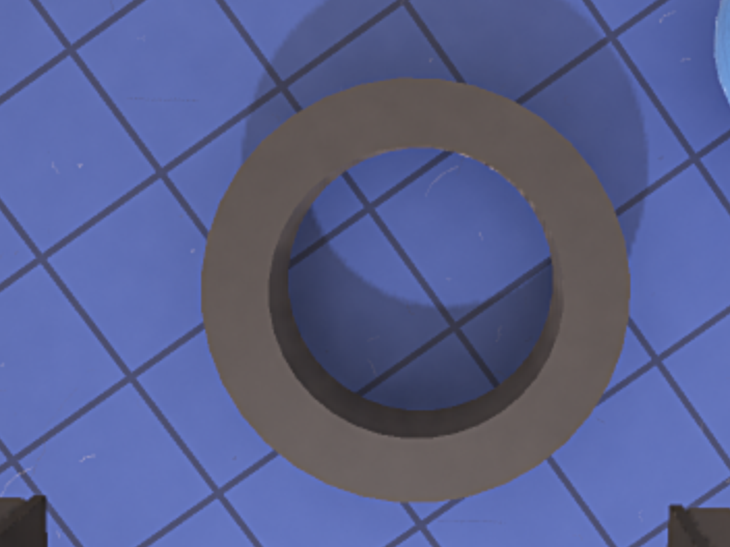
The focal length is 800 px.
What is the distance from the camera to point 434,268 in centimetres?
22.9

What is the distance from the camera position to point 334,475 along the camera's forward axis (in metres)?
0.215

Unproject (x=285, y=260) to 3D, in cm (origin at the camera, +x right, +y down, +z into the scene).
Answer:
(-2.1, -0.4, 22.7)

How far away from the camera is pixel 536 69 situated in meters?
0.218

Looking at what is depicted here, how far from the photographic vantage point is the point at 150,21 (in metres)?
0.229

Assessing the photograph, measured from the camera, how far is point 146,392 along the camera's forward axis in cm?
24.4

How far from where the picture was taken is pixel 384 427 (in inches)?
8.58

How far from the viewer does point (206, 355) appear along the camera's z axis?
0.788ft

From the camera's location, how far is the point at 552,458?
23.3 centimetres

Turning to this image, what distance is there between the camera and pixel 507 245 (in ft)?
0.742
